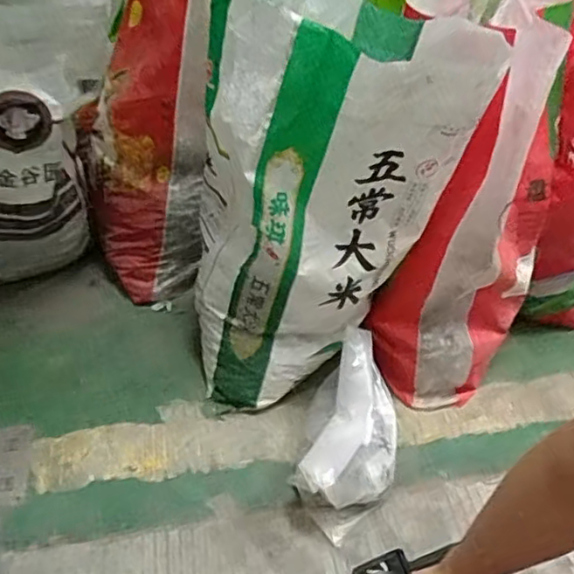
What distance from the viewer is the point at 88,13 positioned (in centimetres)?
72.8

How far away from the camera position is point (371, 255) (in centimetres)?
87.7

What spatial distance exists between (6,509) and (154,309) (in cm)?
41.8

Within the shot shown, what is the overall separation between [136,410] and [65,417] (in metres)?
0.11

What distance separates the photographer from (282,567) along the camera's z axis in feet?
2.79

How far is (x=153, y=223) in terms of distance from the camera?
1082 millimetres

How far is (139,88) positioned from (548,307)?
0.82 meters

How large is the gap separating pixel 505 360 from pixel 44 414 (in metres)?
0.81

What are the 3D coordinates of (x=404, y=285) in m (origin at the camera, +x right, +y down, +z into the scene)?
(0.190, -0.004, 1.006)

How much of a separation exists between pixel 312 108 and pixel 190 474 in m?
0.56

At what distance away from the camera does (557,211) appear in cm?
93.2

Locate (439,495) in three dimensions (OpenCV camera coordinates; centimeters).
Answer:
(22.7, 30.9, 95.2)

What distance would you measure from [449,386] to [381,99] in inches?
21.73

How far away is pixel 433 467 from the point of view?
98.2 cm

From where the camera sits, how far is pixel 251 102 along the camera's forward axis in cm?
73.5

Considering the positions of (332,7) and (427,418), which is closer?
(332,7)

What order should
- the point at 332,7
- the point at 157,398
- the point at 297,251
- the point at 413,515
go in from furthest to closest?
the point at 157,398, the point at 413,515, the point at 297,251, the point at 332,7

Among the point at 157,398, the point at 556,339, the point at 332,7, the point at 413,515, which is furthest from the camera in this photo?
the point at 556,339

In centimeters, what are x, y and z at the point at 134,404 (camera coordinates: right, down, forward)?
(-25.2, 19.3, 102.9)

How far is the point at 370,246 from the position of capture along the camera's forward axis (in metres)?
0.87

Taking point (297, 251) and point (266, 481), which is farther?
point (266, 481)

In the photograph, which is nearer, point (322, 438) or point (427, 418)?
point (322, 438)

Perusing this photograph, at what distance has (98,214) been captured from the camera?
1.11 metres
